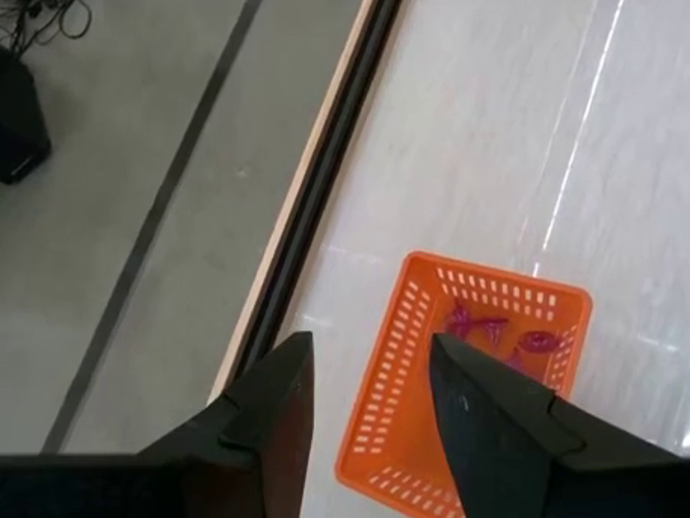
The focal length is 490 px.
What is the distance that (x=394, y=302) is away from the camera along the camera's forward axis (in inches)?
12.46

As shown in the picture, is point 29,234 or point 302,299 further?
point 29,234

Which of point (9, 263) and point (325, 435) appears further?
point (9, 263)

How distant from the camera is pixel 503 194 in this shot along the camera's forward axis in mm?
374

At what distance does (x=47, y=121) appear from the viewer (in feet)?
7.06

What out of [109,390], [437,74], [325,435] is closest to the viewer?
[325,435]

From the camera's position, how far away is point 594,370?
0.32 meters

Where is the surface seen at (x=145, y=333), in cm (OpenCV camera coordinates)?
(-64.4, 23.9, 155.2)

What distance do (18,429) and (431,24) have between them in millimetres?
1883

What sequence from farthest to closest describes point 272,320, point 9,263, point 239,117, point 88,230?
point 9,263, point 88,230, point 239,117, point 272,320

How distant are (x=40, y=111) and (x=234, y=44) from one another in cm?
105.5

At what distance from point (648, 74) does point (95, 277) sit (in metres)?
1.77

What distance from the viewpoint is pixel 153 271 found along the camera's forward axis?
5.336 ft

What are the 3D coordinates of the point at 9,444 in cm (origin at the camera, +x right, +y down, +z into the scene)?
(-116.7, 64.7, 163.5)

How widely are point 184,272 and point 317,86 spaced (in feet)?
2.43

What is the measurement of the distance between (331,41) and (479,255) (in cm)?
147.7

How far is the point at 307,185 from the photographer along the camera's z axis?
1.406 ft

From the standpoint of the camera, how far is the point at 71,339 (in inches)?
65.99

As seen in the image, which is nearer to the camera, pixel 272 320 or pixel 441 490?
pixel 441 490

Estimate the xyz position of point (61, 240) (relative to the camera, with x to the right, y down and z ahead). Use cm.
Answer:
(-110.7, -7.1, 186.4)

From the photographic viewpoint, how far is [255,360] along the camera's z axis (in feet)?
1.30

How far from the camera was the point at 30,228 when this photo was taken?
1.96m

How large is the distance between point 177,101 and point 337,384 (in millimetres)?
1758
